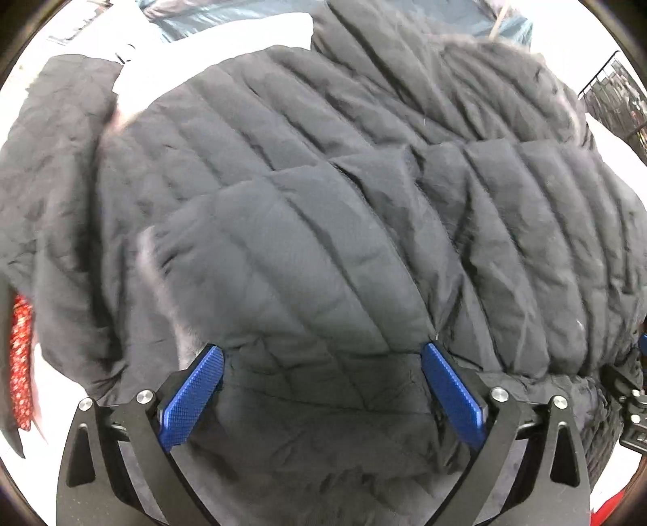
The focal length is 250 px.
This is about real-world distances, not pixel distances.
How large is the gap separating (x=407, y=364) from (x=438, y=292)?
0.035 m

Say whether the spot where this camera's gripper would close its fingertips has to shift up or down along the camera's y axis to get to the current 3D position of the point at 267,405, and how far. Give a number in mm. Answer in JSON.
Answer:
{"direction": "down", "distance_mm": 25}

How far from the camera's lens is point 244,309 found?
101 millimetres

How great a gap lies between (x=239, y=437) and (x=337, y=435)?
1.76 inches

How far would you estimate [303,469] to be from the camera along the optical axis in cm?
8.4

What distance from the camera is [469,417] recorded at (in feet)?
0.202

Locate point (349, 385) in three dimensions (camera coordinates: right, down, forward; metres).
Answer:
(0.012, 0.049, 0.100)

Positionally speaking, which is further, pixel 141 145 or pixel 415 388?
pixel 141 145

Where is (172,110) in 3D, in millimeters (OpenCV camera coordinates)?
(-106, -114, 123)

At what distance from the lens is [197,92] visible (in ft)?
0.404

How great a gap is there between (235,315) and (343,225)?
0.060 m

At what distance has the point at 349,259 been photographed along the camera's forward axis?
0.328ft

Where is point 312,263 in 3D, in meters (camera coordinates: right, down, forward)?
(-0.004, -0.004, 0.100)

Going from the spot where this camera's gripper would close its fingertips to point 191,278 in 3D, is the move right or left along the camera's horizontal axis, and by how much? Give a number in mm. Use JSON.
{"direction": "left", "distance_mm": 61}

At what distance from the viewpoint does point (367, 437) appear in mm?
91

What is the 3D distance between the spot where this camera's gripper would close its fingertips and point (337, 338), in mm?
32

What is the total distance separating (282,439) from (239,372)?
3.7 centimetres

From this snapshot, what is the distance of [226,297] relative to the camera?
10.2 cm

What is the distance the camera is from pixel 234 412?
96 millimetres

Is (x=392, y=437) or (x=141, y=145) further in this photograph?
(x=141, y=145)

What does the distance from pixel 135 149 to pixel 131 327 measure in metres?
0.122

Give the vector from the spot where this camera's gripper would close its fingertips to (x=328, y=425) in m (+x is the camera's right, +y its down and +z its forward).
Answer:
(0.003, 0.033, -0.035)

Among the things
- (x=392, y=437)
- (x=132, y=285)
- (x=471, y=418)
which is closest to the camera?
(x=471, y=418)

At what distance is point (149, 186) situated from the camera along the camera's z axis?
118 mm

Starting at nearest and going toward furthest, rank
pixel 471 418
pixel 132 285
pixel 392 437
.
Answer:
pixel 471 418
pixel 392 437
pixel 132 285

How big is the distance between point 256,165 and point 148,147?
0.293ft
